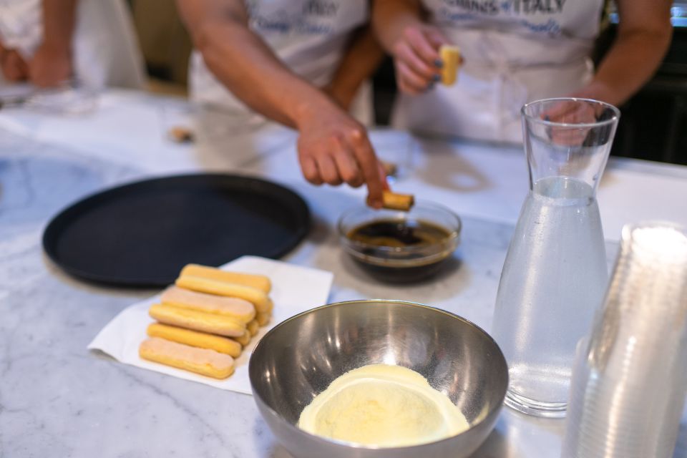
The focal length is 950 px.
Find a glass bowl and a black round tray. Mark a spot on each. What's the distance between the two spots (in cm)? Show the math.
Glass bowl: pixel (401, 241), depth ≈ 107.8 cm
Black round tray: pixel (174, 227), depth ≈ 120.4 cm
Gap across the image ≈ 28.1 cm
Depth gap = 120.4 - 107.8 = 12.6 cm
Distance = √(gap across the image² + depth gap²) = √(28.1² + 12.6²) = 30.8 cm
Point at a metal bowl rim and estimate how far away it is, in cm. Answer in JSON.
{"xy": [366, 447], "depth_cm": 73.7}
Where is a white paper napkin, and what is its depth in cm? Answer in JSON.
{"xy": [285, 305], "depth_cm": 101.7}
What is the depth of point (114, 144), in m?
1.532
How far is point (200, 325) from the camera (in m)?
0.936
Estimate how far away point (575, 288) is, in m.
0.807
